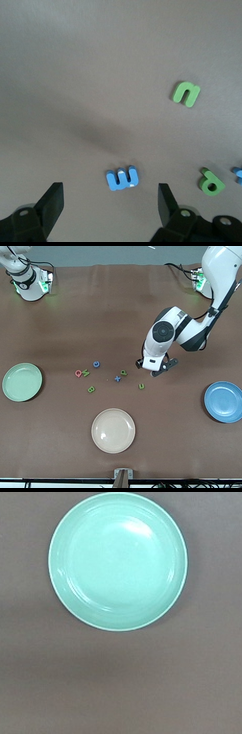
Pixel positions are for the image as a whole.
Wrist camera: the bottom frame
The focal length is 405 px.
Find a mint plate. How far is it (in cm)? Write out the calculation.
Position in the image: (117, 563)
Edge pixels: (48, 561), (187, 561)
Apparent size = 187 - 48 = 139 px
Actual size ~ 19.8 cm
Distance = focal length * actual size / apparent size = 405 * 19.8 / 139 = 57.7 cm
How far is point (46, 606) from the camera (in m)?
0.612
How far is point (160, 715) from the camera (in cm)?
63.6
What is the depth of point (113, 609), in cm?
60.5
